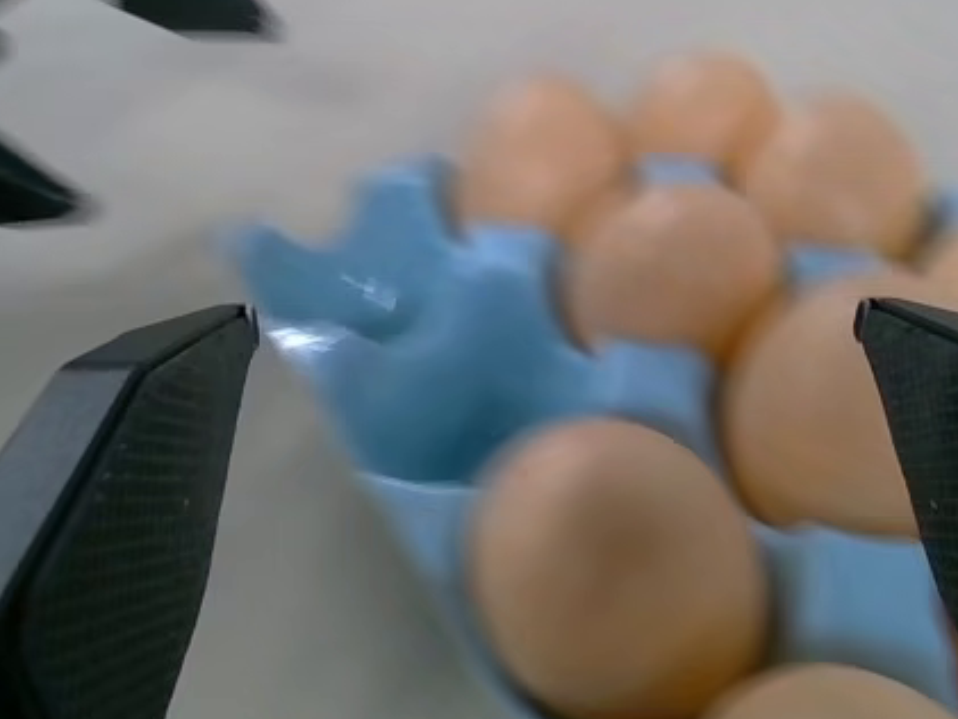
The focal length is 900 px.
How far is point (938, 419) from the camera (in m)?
0.087
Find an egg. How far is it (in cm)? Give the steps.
Pixel: (615, 574)
Endpoints: (506, 669), (720, 484)
Size in pixels = √((720 - 506)² + (669 - 484)²) = 283 px
Real size ≈ 3.9 cm
Depth = focal length × real size / size in pixels = 900 × 3.9 / 283 = 12.4 cm
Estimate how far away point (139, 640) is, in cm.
7.0
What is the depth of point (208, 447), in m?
0.087
